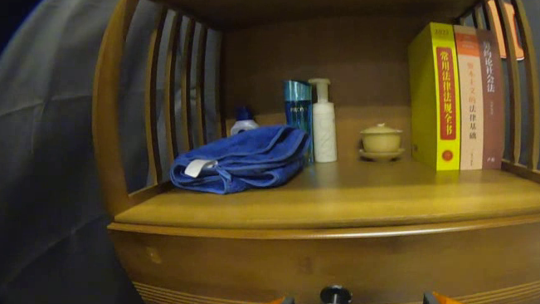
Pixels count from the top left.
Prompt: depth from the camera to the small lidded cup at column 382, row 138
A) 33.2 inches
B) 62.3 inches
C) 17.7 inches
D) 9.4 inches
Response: C

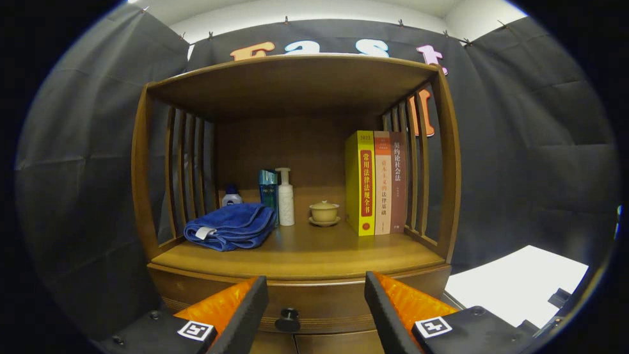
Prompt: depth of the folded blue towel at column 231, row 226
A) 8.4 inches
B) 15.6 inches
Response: B

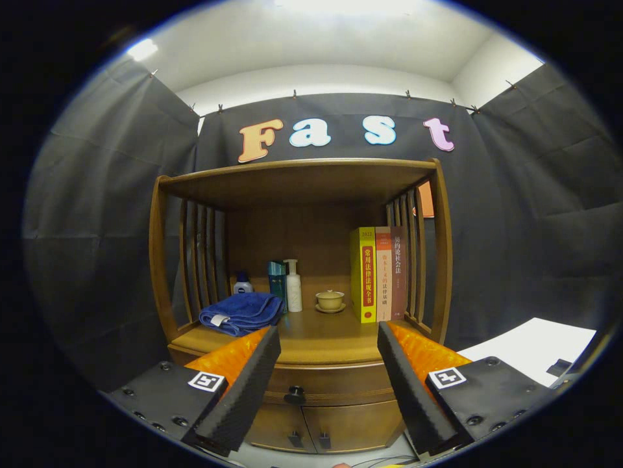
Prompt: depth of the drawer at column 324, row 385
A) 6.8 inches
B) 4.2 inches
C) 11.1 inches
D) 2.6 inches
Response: C

